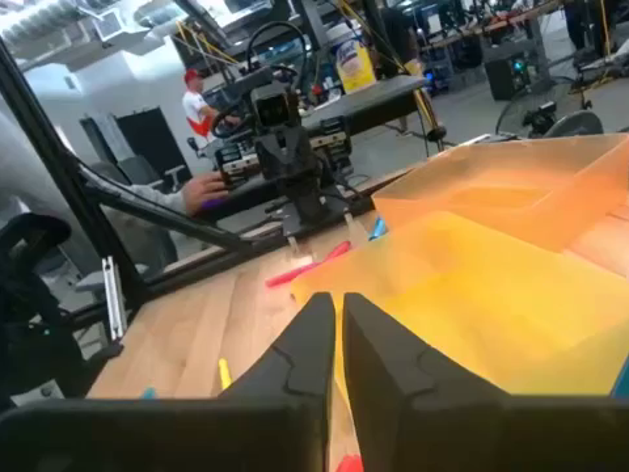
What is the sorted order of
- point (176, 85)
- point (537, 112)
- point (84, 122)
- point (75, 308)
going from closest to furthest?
point (75, 308) < point (537, 112) < point (84, 122) < point (176, 85)

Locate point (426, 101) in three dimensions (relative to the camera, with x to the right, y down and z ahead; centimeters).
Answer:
(26.9, -32.3, 103.3)

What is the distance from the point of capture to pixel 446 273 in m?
0.474

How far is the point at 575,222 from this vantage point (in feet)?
1.451

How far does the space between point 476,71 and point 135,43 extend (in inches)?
151.98

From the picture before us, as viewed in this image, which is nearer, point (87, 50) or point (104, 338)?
point (104, 338)

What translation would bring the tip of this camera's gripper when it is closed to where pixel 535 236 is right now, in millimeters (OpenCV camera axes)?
(206, -18, 306)

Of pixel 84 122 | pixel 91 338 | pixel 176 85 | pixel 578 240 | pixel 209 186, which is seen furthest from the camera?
pixel 176 85

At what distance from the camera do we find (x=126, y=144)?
14.348ft

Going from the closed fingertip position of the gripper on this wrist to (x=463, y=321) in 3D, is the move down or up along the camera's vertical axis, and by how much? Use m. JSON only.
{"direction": "down", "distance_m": 0.059}

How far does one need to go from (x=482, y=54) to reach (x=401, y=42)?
4158mm

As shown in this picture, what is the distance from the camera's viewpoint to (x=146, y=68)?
428.5 centimetres

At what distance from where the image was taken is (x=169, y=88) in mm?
4377

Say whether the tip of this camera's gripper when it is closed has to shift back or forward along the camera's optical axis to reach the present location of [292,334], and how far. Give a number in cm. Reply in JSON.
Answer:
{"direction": "back", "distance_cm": 3.1}

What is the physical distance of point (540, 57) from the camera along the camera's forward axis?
463.9 cm

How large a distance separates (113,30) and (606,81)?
15.898 feet

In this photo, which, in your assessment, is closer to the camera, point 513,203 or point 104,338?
point 513,203

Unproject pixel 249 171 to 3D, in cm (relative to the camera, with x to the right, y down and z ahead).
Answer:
(-9.1, -9.0, 59.0)

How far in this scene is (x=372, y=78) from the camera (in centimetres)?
136.7

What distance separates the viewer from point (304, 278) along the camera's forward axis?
448mm

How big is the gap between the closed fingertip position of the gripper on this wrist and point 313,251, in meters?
0.583

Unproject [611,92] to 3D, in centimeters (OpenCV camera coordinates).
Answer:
(270.2, -130.6, 394.5)

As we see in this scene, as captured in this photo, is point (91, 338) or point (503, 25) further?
point (503, 25)

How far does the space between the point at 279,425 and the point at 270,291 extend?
58.6 cm

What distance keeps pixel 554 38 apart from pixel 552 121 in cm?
288.2

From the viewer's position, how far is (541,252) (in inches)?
12.90

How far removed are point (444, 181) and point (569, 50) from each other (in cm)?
532.0
